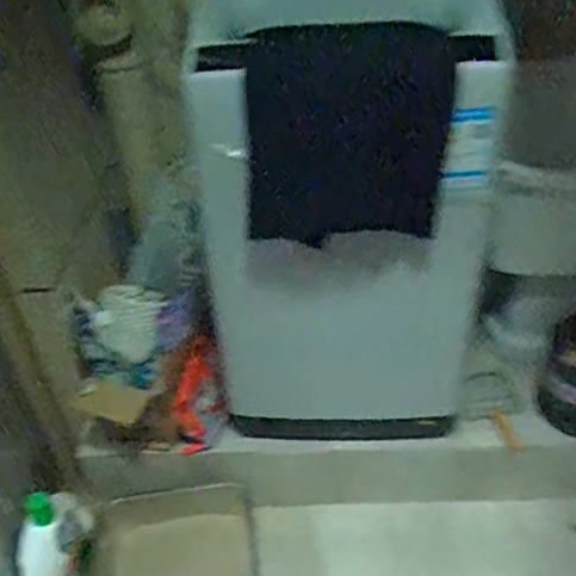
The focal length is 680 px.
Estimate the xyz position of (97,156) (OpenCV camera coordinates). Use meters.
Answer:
(-0.370, -0.252, 1.332)

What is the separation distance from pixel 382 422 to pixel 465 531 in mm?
320

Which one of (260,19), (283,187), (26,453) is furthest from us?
(26,453)

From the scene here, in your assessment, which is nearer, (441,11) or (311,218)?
(311,218)

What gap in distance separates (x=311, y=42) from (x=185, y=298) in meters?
0.62

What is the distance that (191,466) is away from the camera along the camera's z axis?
1.51m

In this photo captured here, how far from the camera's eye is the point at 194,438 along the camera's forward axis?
1490mm

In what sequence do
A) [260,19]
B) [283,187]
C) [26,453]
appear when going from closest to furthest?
[283,187] → [260,19] → [26,453]

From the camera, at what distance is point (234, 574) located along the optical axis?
141.6 centimetres

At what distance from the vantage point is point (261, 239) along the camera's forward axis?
114.2 centimetres

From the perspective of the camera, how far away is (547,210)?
1.37 meters

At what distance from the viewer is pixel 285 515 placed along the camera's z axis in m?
1.54

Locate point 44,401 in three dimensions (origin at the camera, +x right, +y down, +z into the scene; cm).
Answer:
(-51.7, 24.1, 142.8)

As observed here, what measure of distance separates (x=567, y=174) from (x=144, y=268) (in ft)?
2.89

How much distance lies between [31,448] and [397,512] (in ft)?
2.77

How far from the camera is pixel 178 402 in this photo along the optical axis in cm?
144.7

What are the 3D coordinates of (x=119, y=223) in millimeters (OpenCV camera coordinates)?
(-353, -133, 1434)

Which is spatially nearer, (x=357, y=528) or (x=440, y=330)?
(x=440, y=330)

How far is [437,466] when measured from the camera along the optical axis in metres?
1.55

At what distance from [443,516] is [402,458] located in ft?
0.55

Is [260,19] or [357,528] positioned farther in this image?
[357,528]

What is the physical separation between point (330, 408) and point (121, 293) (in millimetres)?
525

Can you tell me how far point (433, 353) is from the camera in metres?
1.42
